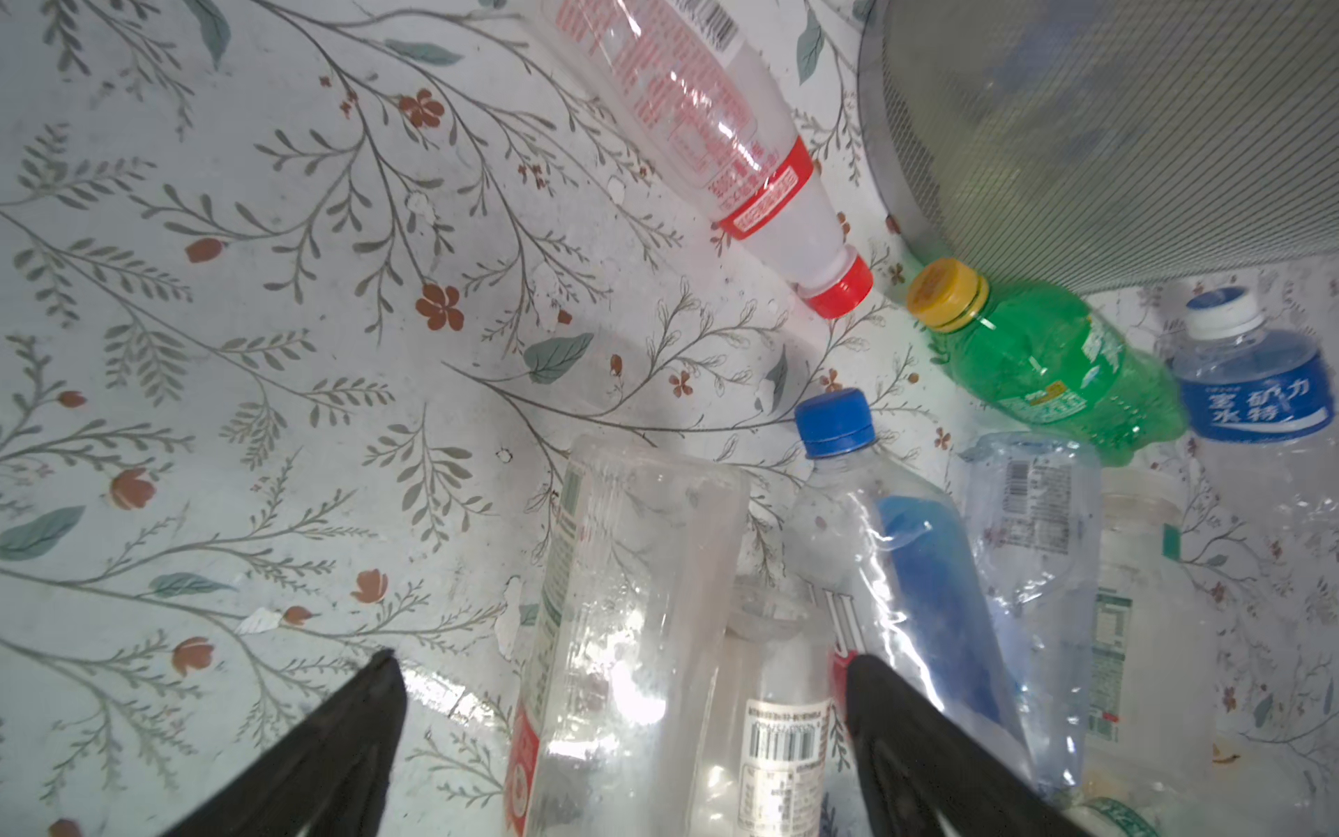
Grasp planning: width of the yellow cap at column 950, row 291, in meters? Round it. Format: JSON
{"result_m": 0.03}
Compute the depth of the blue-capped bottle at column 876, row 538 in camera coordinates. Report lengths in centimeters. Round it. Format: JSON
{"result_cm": 18}
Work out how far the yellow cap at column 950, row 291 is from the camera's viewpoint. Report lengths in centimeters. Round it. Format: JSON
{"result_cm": 22}
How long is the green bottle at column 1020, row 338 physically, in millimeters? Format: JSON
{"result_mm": 166}
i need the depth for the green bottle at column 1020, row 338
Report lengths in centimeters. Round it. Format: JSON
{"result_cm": 22}
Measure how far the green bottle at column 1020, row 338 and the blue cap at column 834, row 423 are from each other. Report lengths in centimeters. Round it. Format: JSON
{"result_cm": 11}
